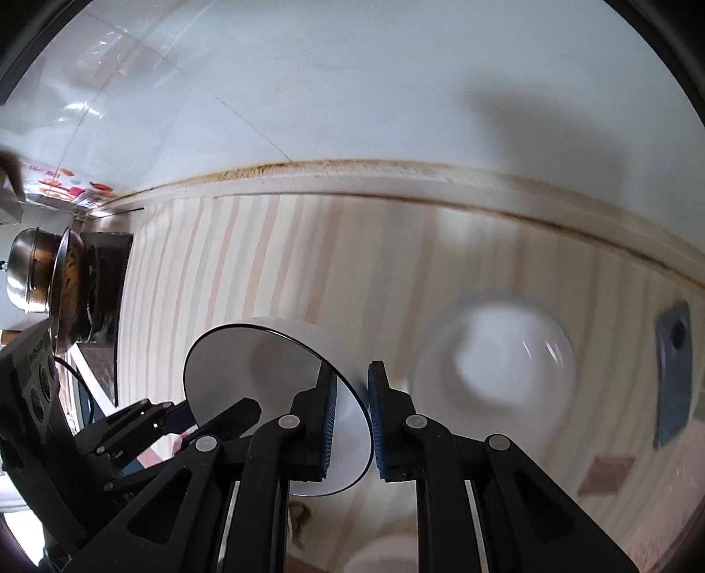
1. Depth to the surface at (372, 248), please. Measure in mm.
Approx. 242 millimetres.
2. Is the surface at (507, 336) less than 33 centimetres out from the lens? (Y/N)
Y.
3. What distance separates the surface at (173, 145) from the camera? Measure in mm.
Approx. 205 millimetres.
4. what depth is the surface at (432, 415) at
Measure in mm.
Approx. 213 millimetres.
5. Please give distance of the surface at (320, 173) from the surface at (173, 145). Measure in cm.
Approx. 16.7 centimetres.
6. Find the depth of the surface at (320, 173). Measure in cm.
Approx. 22.7 centimetres.
